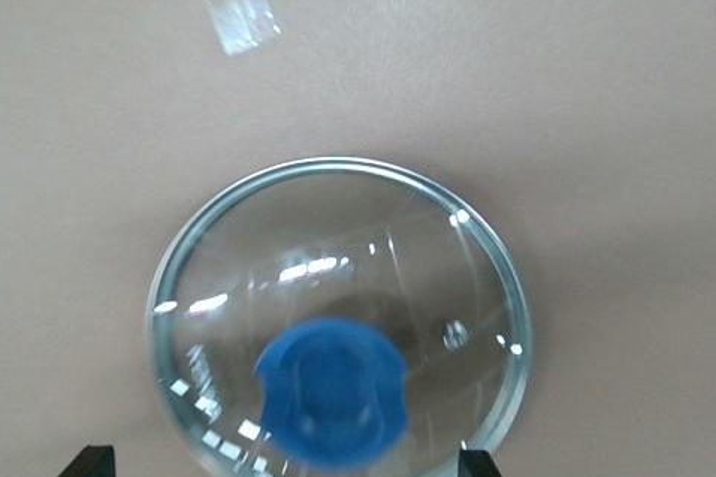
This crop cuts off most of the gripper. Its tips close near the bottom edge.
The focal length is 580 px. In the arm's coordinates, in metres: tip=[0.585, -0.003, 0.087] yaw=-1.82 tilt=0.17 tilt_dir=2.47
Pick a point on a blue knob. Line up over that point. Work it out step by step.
Blue knob: at (329, 392)
Where the gripper would land: (308, 374)
Offset right in the picture ≈ 0.008 m
Offset up in the picture ≈ -0.008 m
Picture right, in the arm's axes = (cos(yaw), sin(yaw)) = (cos(-1.82), sin(-1.82)) = (-0.247, -0.969)
Picture up, in the arm's axes = (-sin(yaw), cos(yaw)) = (0.969, -0.247)
Move = offset right * picture right + offset up * picture up = 0.008 * (-0.247, -0.969) + (-0.008) * (0.969, -0.247) = (-0.010, -0.006) m
Target = tip + move = (0.585, -0.003) + (-0.010, -0.006) = (0.575, -0.009) m
Length of the move = sqrt((-0.010)^2 + (-0.006)^2) = 0.012 m
Lined up already (within 0.02 m)? 0.012 < 0.02, so yes
